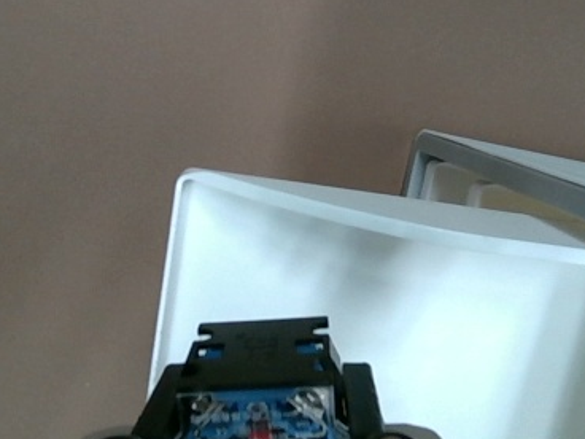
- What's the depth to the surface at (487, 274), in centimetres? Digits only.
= 23
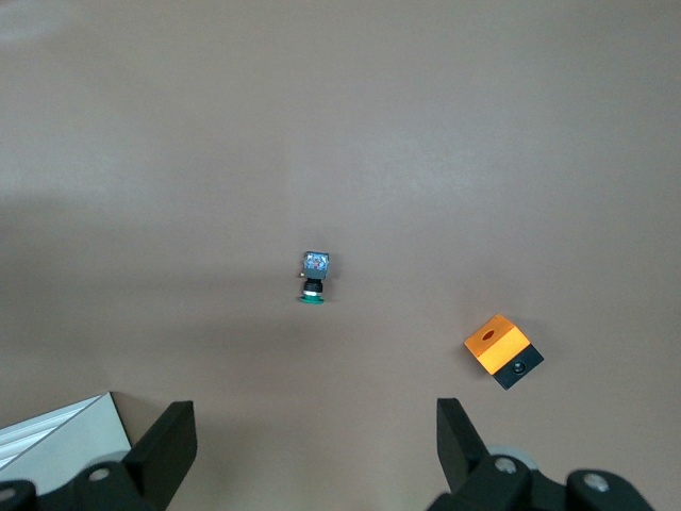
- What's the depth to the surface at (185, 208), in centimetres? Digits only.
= 64
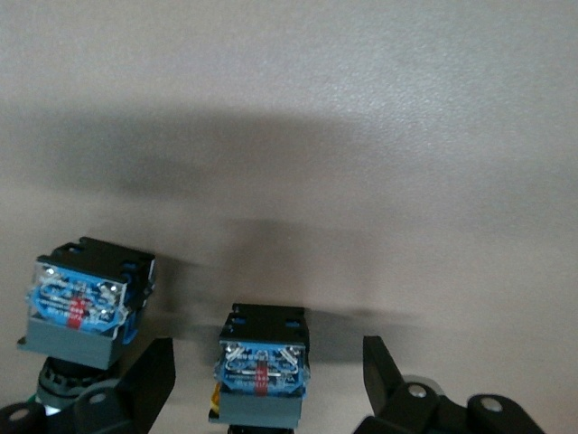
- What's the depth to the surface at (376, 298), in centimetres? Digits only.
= 15
